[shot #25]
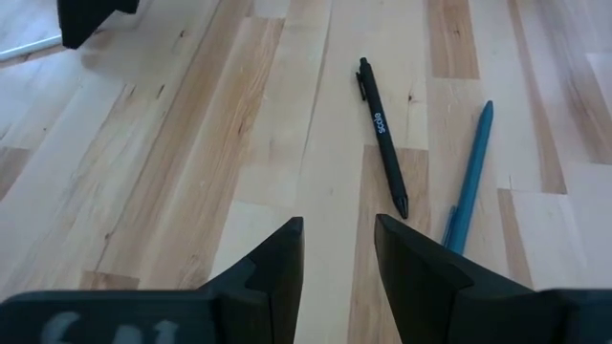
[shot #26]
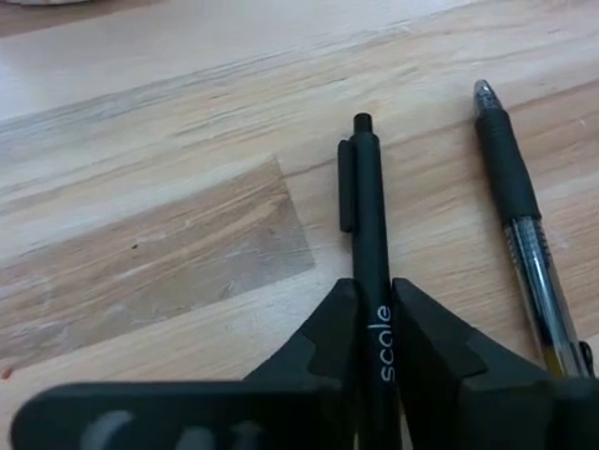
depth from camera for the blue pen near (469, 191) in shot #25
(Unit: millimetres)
202 millimetres
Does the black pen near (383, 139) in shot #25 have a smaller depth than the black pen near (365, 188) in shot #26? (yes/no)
no
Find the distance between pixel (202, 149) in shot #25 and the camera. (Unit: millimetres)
243 millimetres
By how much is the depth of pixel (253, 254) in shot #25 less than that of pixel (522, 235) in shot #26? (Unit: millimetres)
31 millimetres
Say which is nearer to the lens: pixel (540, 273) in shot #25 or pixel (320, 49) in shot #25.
pixel (540, 273) in shot #25
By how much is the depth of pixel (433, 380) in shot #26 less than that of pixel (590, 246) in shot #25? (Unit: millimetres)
116 millimetres
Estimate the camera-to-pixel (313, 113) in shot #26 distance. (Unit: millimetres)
137 millimetres
